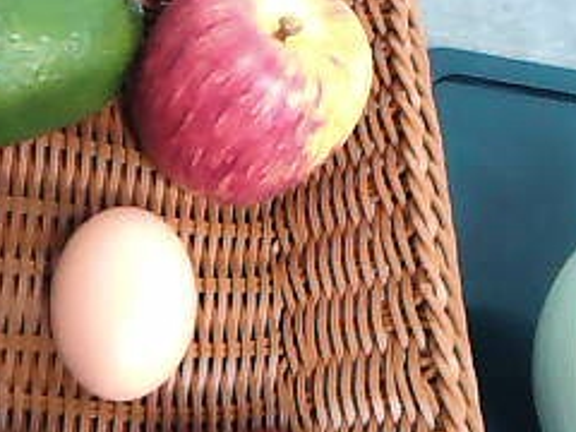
gripper aperture needed for the egg at 121,286? (Unit: m) Answer in JSON.
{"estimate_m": 0.042}
How far from the camera would you say the egg at 121,286 is? (Unit: m) Answer in JSON.
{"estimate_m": 0.313}
Camera-to-green fruit at 15,46 range? (Unit: m) Answer in JSON.
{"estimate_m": 0.311}
